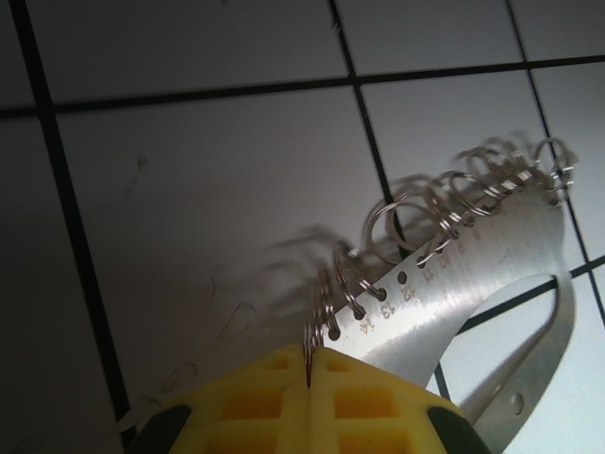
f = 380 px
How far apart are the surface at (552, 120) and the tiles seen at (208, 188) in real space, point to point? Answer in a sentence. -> I'd say 6.7 inches.
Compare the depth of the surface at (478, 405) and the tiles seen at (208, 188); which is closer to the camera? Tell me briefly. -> Looks like the tiles seen at (208, 188).
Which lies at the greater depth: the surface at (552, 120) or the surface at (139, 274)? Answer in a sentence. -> The surface at (552, 120) is the farther one.
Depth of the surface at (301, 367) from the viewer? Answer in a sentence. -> I'd estimate 3.1 inches.
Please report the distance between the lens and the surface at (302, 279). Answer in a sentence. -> The depth is 4.8 inches.
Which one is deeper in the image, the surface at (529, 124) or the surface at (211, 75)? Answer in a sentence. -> The surface at (529, 124) is more distant.
